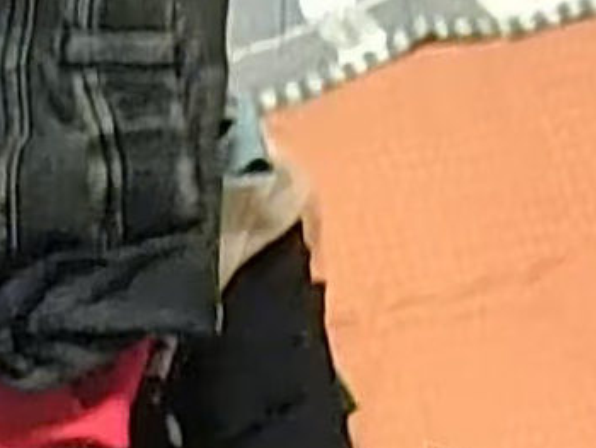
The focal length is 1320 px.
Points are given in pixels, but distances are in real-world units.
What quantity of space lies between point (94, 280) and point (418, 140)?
0.43 m

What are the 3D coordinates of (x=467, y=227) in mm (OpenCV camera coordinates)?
(120, 2, 951)

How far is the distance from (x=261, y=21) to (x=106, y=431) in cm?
46.4

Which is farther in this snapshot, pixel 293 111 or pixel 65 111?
pixel 293 111

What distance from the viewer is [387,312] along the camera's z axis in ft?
2.97

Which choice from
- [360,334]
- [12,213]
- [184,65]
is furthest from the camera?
[360,334]

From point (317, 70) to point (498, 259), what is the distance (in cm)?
19.8

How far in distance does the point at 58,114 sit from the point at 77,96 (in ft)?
0.04

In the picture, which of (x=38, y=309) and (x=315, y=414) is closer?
(x=38, y=309)

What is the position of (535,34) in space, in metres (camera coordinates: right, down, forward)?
(0.184, -0.147, 1.045)

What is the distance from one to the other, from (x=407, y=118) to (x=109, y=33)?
1.249ft

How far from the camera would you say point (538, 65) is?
103.7cm

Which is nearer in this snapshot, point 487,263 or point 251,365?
point 251,365

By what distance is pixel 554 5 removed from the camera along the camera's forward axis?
106.1 cm

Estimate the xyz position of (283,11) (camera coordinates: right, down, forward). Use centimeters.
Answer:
(-1.1, -16.5, 102.6)

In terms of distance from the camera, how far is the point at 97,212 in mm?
602

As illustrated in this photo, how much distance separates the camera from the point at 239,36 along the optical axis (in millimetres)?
1013

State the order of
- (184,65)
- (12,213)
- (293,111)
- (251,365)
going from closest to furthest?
(12,213), (184,65), (251,365), (293,111)

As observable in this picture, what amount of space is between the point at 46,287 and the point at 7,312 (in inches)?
0.84

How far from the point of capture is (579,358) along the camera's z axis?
2.995 feet

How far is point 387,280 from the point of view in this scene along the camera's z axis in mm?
919

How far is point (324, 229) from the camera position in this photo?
36.68 inches

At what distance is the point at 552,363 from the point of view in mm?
908
